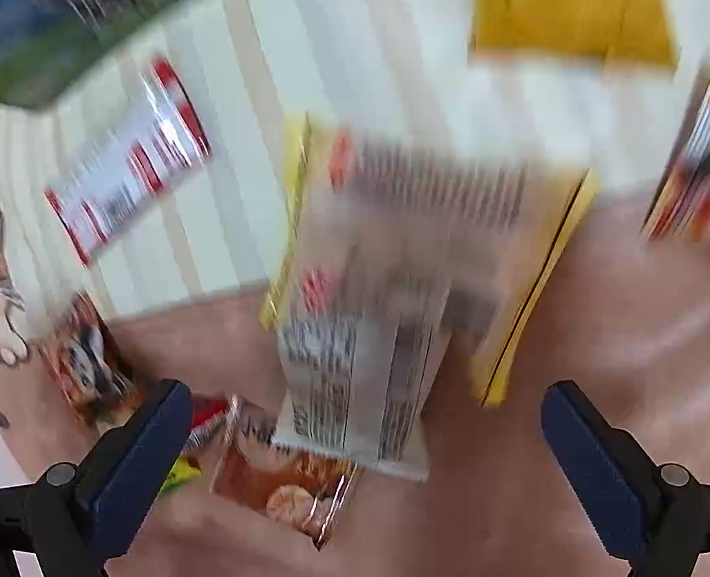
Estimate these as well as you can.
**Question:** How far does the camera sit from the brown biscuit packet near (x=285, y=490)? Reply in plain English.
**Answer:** Looks like 23.1 cm.

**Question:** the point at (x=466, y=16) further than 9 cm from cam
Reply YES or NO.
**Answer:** YES.

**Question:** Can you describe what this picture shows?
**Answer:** A blurry view from above of several snack packets scattered on a striped fabric and a brownish-pink surface, with two dark gripper fingers at the bottom corners.

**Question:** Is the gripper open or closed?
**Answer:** It's open.

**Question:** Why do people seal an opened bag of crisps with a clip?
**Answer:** To keep them from going stale.

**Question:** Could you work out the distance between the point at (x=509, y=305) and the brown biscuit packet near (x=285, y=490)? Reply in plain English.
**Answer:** The distance is about 16.8 cm.

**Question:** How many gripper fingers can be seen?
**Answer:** Two gripper fingers can be seen.

